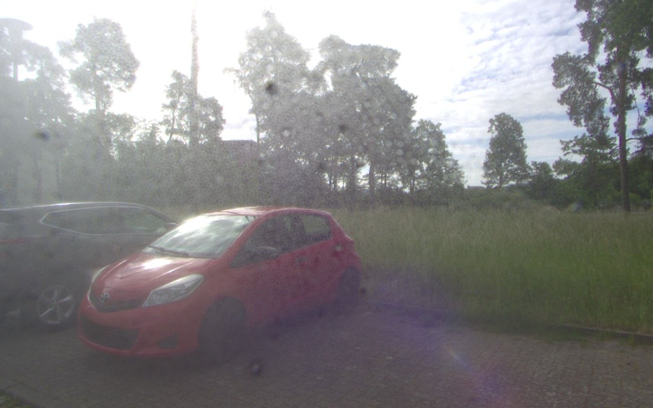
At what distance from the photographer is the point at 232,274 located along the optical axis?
4.65m

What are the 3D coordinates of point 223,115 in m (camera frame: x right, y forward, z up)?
(-16.27, 72.00, 13.36)

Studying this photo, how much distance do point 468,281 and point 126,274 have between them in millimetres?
4660

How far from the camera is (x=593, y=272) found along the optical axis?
6.52m

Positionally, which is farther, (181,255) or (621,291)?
(621,291)

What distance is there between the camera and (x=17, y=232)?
214 inches

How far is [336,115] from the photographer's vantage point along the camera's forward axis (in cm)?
5083

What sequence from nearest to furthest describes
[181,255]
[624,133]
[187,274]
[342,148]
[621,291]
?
1. [187,274]
2. [181,255]
3. [621,291]
4. [624,133]
5. [342,148]

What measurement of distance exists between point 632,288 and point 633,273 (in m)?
0.20

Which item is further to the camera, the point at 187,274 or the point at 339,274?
the point at 339,274

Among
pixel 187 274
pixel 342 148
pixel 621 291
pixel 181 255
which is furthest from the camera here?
pixel 342 148

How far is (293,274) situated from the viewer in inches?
213

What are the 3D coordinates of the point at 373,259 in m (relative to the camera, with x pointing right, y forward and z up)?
(0.84, 8.30, -0.96)

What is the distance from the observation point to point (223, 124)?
2650 inches

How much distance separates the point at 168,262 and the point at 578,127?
146ft

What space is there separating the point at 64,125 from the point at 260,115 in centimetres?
3697

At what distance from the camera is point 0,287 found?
17.1 ft

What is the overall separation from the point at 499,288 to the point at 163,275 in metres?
4.46

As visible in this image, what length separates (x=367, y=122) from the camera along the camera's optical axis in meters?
55.5

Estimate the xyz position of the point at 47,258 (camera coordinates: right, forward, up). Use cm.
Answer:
(-341, 557, -64)

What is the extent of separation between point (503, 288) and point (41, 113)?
7423 cm

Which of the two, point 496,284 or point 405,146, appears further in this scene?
point 405,146

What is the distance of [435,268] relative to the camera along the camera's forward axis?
7.22m
